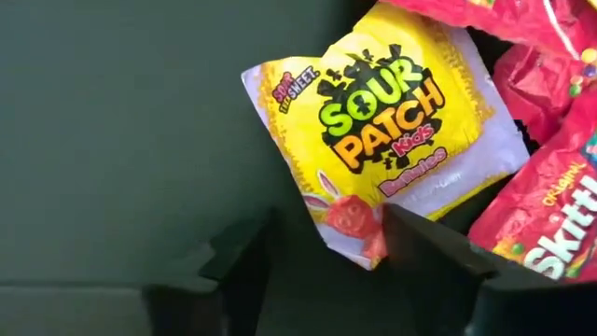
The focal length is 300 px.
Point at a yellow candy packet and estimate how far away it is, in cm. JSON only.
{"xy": [376, 111], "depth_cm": 8.1}
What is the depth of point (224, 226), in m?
0.095
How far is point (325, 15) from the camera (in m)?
0.099
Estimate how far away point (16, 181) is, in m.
0.090
